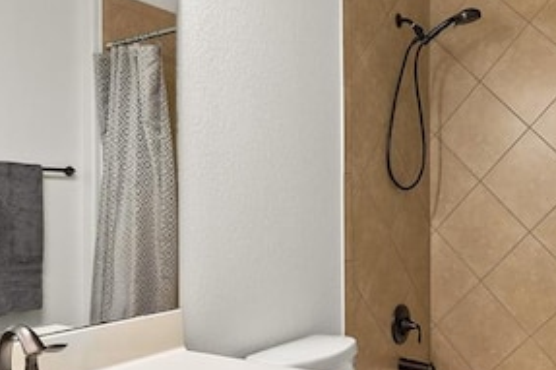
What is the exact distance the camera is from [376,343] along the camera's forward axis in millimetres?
2173

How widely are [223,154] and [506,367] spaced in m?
1.62

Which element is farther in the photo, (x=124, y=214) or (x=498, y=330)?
(x=498, y=330)

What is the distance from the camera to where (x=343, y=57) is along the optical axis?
2.12 metres

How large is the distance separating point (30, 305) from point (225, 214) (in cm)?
57

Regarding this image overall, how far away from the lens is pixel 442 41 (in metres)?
2.66

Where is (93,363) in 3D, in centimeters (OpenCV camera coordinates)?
(-39, 39, 126)

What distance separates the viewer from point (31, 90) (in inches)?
48.4

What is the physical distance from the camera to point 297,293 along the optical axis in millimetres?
1847

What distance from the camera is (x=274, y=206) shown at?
5.86ft

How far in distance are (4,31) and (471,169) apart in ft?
6.34

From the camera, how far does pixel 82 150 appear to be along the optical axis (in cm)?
130

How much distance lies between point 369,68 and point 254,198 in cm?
86

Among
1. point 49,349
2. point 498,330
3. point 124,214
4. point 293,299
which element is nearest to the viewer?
point 49,349

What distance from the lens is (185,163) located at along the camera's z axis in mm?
1513

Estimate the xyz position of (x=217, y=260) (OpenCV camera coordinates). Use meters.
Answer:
(-0.16, 0.21, 1.59)

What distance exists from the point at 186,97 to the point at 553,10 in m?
1.67

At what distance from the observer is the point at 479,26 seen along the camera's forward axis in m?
2.55

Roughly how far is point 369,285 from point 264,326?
0.60 m

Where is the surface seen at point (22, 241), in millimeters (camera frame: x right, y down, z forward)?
(-491, 118, 1194)

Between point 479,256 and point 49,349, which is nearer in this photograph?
point 49,349

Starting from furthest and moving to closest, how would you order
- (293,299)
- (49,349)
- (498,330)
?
(498,330) → (293,299) → (49,349)

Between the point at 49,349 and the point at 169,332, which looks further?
the point at 169,332
